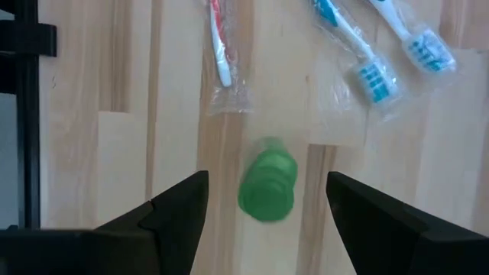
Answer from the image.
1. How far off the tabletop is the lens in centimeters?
19.5 centimeters
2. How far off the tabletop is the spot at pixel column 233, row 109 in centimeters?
0.0 centimeters
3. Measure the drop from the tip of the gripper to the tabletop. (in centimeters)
8.7 centimeters
